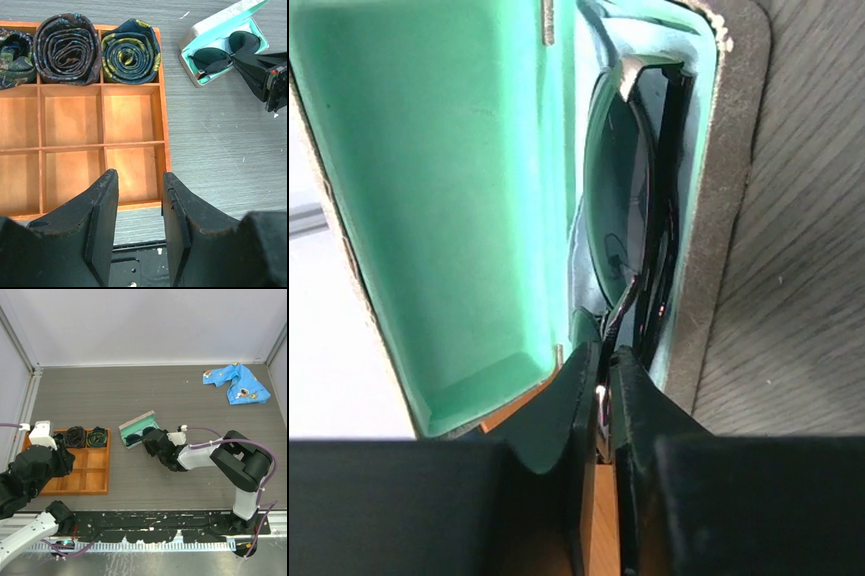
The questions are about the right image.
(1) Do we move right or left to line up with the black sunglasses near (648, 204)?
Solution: Right.
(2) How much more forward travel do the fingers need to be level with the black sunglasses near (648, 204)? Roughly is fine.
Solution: 2 cm.
